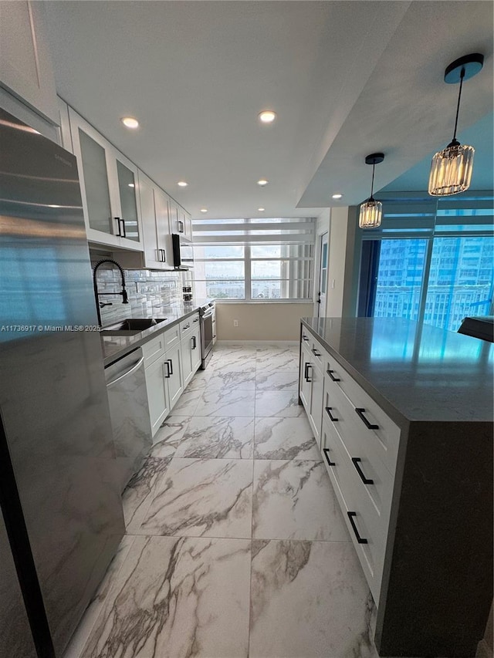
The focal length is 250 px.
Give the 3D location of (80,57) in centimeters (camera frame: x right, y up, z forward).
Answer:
(-84, 137, 126)

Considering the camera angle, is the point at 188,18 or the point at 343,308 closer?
the point at 188,18

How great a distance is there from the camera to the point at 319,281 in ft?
16.1

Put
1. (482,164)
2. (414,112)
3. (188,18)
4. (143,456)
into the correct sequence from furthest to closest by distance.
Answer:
1. (482,164)
2. (143,456)
3. (414,112)
4. (188,18)

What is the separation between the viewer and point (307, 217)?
16.0 ft

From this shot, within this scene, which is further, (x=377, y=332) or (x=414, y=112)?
(x=377, y=332)

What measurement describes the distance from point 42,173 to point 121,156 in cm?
179

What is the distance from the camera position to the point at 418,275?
396cm

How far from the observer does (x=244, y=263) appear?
511cm

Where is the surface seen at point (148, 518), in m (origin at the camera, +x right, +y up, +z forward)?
(-0.58, -1.11, 1.46)

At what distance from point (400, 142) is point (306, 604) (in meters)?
2.68

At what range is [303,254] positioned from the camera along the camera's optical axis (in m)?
5.06

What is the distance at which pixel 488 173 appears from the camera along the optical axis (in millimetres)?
3197

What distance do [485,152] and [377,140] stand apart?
77.1 inches

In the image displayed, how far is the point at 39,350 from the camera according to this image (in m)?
0.76

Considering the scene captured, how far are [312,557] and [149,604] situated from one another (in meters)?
0.77

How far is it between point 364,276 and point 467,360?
297 centimetres

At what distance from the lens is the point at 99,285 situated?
94.1 inches

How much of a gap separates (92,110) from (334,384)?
2336 millimetres

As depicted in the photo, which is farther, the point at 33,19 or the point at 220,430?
the point at 220,430

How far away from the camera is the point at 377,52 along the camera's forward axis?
1.06 metres

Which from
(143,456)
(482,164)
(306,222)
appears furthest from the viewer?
(306,222)

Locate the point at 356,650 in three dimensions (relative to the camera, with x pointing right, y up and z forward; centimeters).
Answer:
(41, -121, 94)
